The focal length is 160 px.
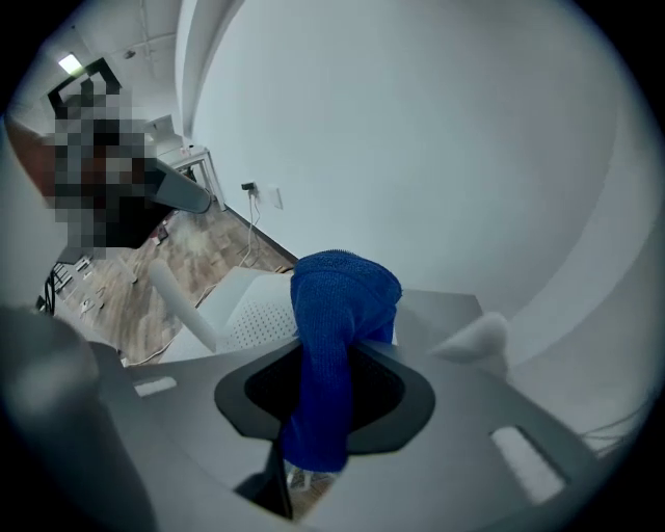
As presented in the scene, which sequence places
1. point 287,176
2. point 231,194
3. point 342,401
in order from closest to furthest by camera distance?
point 342,401 < point 287,176 < point 231,194

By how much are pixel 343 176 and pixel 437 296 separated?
1.038ft

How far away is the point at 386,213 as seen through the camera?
1.035 ft

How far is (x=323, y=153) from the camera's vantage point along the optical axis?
34.1 cm

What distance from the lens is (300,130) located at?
0.346m

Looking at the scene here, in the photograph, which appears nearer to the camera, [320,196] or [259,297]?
[259,297]

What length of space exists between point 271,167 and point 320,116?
0.322 m

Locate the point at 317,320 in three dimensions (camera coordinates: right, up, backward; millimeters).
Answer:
(-9, -36, -95)

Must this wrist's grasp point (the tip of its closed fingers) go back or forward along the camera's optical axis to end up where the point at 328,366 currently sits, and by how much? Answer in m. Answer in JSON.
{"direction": "back", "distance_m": 0.023}

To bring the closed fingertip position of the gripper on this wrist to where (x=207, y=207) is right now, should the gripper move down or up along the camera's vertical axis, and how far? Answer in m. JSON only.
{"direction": "up", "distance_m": 0.107}

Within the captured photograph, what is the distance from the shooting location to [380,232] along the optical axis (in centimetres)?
35.1

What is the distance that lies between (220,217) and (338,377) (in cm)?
188.3

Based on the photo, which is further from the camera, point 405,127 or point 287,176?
point 287,176

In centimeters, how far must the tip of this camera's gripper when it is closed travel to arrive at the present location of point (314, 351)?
2.0

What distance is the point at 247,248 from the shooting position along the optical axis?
0.954 m

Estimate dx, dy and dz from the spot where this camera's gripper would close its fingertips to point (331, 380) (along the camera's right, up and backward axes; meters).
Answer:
(0.007, -0.018, 0.025)

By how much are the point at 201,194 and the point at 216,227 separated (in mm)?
1543

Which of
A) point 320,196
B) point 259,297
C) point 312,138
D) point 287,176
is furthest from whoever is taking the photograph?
point 287,176

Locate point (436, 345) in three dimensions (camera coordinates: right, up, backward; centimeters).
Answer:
(12.9, -10.1, -15.9)

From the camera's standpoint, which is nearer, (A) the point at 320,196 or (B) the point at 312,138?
(B) the point at 312,138

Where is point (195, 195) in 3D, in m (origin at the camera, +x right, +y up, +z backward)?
(-0.123, 0.061, -0.110)

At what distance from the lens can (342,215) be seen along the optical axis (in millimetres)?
411

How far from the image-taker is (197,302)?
650 millimetres

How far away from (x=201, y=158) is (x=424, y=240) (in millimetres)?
2199

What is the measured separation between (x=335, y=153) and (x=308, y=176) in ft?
0.419

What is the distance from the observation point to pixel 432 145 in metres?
0.185

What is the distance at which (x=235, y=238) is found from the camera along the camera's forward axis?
3.526 ft
